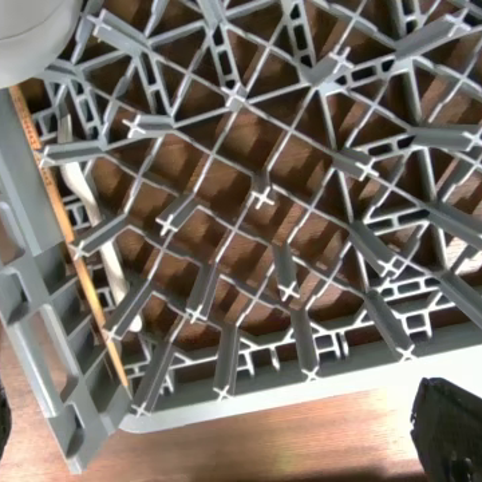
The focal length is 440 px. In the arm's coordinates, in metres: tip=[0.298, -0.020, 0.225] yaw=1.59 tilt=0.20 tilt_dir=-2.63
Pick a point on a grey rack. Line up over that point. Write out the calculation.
Grey rack: at (405, 288)
Going straight down, the gripper lands at: (243, 215)
Gap right in the image ≈ 0.115 m
Gap up in the image ≈ -0.052 m
Image right, in the arm's axes = (cos(yaw), sin(yaw)) = (cos(1.59), sin(1.59)) = (-0.019, 1.000)
Image up, in the arm's axes = (-sin(yaw), cos(yaw)) = (-1.000, -0.019)
Move = gap right × image right + gap up × image up = 0.115 × (-0.019, 1.000) + (-0.052) × (-1.000, -0.019) = (0.050, 0.116) m
Target = tip + move = (0.298, -0.020) + (0.050, 0.116) = (0.348, 0.096) m
Distance to move = √(0.050² + 0.116²) = 0.126 m
Lined up already (within 0.02 m)? 0.126 ≥ 0.02, so no
